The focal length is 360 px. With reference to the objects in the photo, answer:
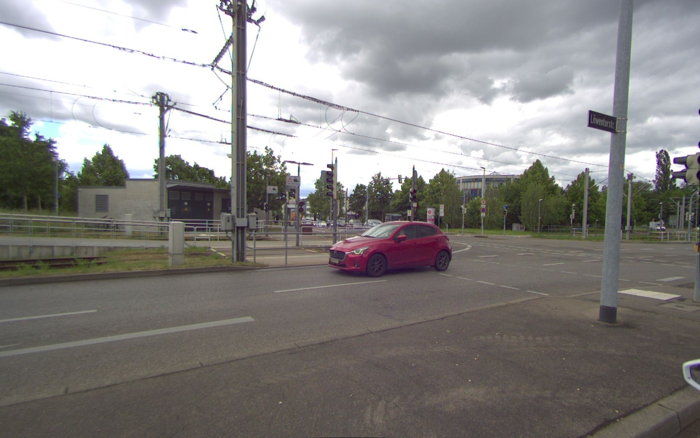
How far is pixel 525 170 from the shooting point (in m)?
68.4

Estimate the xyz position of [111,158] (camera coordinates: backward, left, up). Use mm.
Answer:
(-41899, 28192, 7044)

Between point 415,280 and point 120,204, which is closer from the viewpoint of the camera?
point 415,280

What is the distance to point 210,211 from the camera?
1247 inches

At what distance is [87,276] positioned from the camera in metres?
8.27

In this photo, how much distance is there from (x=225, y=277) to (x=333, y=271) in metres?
2.83

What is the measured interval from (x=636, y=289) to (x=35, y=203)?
42.9 metres

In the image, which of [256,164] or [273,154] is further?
[273,154]

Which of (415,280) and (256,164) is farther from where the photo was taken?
(256,164)

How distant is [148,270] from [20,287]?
239cm

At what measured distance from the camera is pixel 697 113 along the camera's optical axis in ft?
22.3

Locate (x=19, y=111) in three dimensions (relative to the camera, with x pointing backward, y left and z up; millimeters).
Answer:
(-25119, 23333, 7433)

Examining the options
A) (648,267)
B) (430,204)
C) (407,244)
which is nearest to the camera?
(407,244)

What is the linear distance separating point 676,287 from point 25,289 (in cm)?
1379

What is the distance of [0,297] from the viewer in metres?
6.30

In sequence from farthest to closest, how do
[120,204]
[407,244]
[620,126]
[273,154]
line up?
[273,154], [120,204], [407,244], [620,126]

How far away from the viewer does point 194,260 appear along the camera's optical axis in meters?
10.7

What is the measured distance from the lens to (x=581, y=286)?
327 inches

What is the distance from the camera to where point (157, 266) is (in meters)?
9.14

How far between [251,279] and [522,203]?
183 feet

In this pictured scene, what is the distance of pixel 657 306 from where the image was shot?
6.34 meters

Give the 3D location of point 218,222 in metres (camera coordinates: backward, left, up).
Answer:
(-11.00, 4.10, -0.02)

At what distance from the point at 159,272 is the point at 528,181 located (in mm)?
56939
